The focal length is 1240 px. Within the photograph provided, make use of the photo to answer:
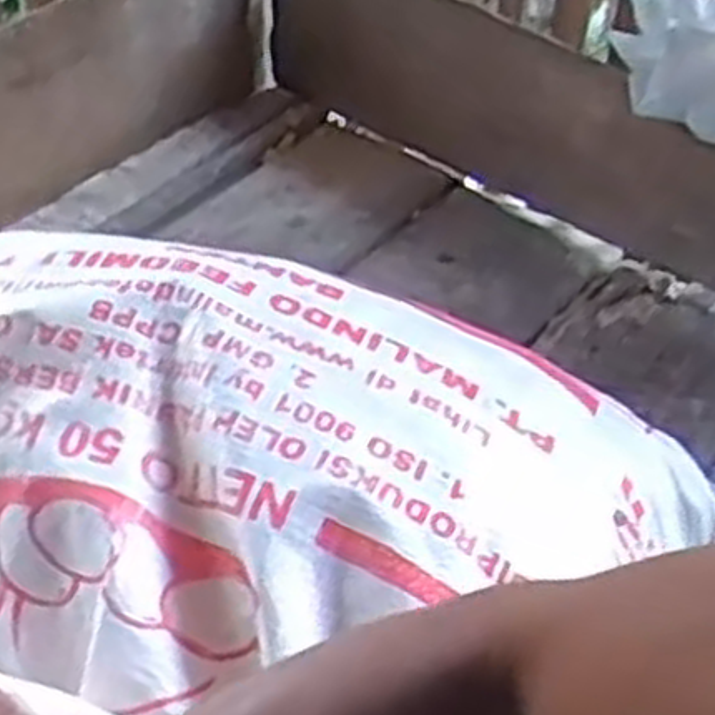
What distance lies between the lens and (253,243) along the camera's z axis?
1.046 metres

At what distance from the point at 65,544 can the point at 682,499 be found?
333 millimetres

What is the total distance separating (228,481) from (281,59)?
751 millimetres

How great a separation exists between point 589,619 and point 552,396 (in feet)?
0.871

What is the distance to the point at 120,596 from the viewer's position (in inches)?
20.87

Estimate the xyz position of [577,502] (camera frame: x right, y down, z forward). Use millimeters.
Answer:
(102, 68, 577)

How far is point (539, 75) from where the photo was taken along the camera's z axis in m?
0.950

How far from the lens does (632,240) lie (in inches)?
39.34

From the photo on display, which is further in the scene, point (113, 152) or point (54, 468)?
point (113, 152)

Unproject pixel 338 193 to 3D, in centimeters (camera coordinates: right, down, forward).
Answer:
(-1.7, -14.6, 110.4)

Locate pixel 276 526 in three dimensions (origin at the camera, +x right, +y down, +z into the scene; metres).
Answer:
(-0.035, 0.072, 0.532)

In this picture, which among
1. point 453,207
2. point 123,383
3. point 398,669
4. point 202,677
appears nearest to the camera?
point 398,669

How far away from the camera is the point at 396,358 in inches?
24.02

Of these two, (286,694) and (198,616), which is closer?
(286,694)

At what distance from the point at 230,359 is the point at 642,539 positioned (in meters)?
0.217

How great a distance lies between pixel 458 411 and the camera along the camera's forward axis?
58.6 cm

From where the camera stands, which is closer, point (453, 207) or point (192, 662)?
point (192, 662)

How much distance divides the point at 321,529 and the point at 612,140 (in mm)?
516

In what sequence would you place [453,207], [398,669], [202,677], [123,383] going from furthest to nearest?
[453,207] → [123,383] → [202,677] → [398,669]

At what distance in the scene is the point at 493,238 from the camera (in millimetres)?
1038

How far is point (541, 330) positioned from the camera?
0.960m

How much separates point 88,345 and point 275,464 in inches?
4.73

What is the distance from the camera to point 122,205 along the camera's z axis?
108.5cm
